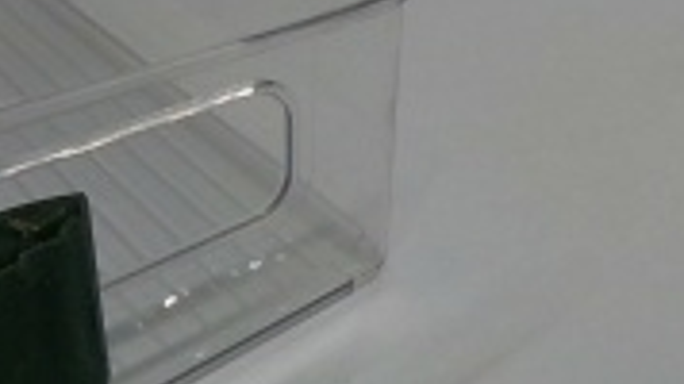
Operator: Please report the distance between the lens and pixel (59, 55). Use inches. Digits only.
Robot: 11.8
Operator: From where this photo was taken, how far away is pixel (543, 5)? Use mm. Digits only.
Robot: 349
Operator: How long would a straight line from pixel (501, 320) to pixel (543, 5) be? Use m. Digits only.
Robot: 0.190
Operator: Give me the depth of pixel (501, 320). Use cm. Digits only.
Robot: 20.2
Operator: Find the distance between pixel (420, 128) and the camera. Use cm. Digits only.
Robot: 26.9
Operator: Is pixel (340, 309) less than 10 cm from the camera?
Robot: no
